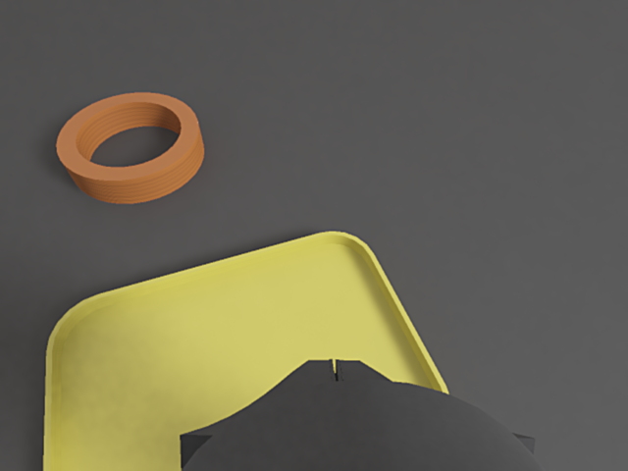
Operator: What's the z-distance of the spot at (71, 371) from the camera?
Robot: 0.210m
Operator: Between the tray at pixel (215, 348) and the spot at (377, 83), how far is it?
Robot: 0.299m
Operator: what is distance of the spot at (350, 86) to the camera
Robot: 0.383m
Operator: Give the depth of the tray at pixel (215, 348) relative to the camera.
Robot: 0.220m
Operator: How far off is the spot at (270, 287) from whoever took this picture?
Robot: 0.245m
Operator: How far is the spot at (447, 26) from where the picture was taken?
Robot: 0.467m
